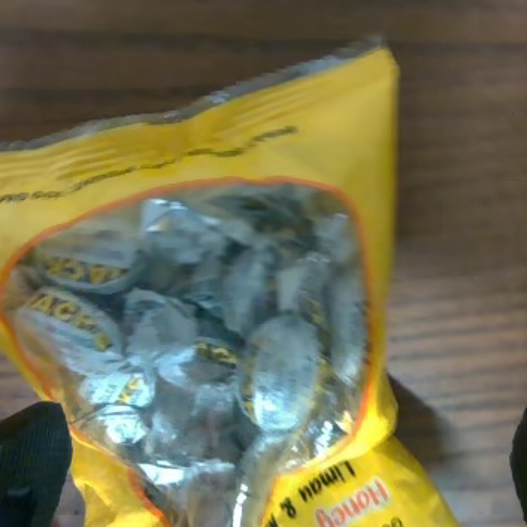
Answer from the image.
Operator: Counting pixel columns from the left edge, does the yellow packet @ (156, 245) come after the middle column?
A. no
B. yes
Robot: A
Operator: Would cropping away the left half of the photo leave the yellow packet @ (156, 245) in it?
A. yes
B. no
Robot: B
